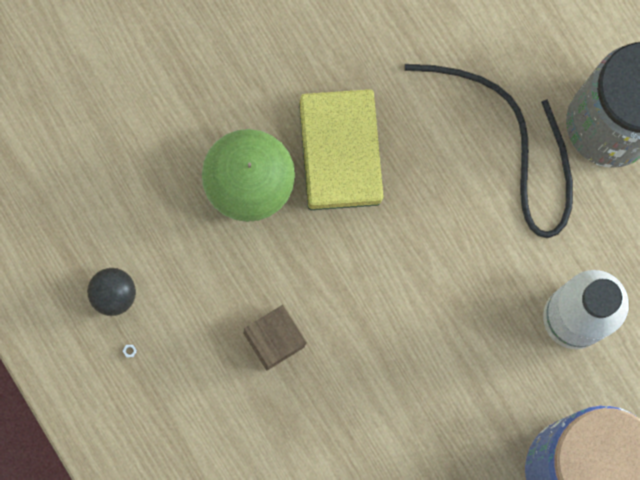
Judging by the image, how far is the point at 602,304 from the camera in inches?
62.64

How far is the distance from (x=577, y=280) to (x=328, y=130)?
0.801ft

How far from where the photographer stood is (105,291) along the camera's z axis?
5.410 feet

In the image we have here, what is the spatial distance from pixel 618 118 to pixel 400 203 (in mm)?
213

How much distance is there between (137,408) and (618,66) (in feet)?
1.568

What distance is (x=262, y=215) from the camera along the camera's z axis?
1663 millimetres

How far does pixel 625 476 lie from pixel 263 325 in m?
0.316

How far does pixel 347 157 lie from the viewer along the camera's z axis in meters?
1.693

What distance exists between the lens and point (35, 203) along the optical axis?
1.697m

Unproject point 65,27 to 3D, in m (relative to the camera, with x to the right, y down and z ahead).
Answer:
(-0.215, -0.180, 1.724)

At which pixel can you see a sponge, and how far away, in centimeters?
[340,149], 169.4 centimeters

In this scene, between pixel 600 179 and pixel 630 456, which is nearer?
pixel 630 456

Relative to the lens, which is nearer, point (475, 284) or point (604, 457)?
point (604, 457)

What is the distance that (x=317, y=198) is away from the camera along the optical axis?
1.686 metres

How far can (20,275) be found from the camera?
5.532 feet

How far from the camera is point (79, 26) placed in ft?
5.659

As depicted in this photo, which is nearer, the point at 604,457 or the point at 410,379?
the point at 604,457

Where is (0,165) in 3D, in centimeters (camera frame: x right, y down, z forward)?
(-26.6, -6.2, 170.1)
